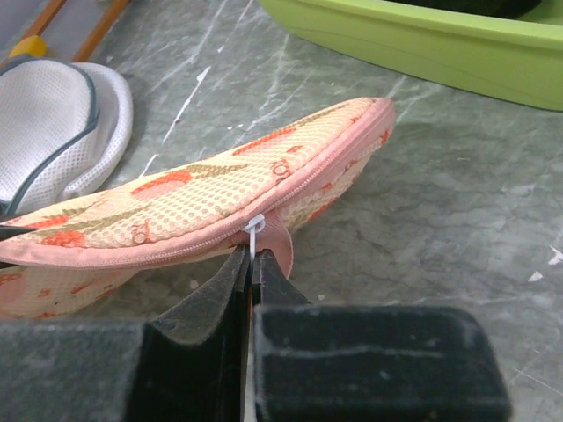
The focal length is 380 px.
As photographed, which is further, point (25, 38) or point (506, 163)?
point (25, 38)

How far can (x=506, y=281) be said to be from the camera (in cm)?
21.1

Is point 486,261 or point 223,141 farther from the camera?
point 223,141

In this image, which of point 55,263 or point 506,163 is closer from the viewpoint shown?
point 55,263

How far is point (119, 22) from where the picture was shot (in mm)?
526

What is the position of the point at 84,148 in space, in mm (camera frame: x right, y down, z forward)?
(-189, -60, 357)

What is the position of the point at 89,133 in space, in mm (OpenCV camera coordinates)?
(-186, -75, 361)

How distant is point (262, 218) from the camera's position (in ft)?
0.469

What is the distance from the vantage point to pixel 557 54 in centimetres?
18.7

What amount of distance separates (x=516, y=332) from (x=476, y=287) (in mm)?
29

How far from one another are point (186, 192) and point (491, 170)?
7.59 inches

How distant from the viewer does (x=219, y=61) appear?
396 mm

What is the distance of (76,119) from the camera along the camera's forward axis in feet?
1.209

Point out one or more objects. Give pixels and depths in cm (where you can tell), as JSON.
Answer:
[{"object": "round mesh disc", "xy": [36, 131]}, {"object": "laundry bag", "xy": [179, 207], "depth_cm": 14.8}]

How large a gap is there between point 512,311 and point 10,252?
23.9 centimetres

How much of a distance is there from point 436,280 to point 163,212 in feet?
0.528

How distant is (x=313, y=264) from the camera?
25.6 cm

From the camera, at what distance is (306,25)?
31.5 centimetres
